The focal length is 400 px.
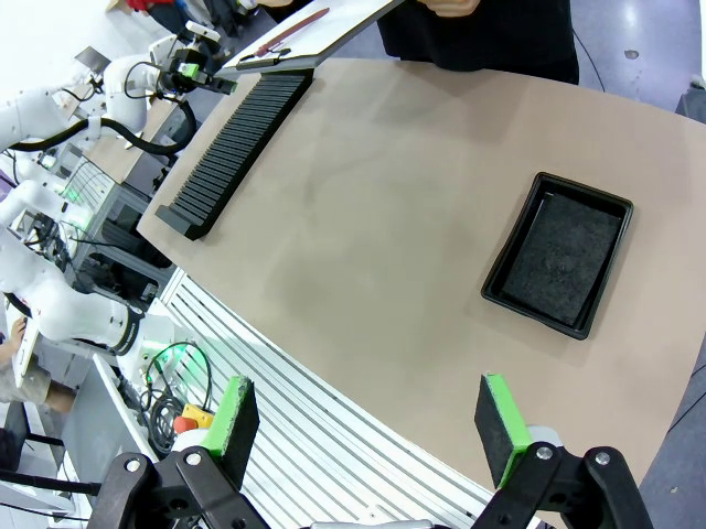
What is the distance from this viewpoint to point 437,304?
51.1 cm

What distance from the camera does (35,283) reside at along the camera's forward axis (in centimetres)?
64.5

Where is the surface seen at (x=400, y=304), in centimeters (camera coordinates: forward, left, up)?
(53.7, -6.3, -4.5)

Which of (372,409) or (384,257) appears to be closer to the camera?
(372,409)

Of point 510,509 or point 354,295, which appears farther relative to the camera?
point 354,295

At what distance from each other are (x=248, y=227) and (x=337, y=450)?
17.59 inches

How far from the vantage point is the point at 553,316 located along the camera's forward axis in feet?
1.387

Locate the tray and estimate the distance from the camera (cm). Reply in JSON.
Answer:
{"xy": [560, 255], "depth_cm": 44.4}

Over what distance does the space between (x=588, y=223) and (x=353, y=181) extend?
384 mm

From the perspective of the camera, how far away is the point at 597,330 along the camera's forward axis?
0.400 meters

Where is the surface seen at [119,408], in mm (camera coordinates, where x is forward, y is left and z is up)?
(886, 624, -365)

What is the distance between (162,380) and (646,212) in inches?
41.16

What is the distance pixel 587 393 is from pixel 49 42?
487.0 centimetres

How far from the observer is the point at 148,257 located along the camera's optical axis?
2308 millimetres

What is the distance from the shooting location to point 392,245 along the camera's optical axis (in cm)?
57.9

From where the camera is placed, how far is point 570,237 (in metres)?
0.446

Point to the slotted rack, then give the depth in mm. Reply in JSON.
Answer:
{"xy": [238, 137], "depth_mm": 858}

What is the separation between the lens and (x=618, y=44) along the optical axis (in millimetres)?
1378

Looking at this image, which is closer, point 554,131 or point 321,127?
point 554,131
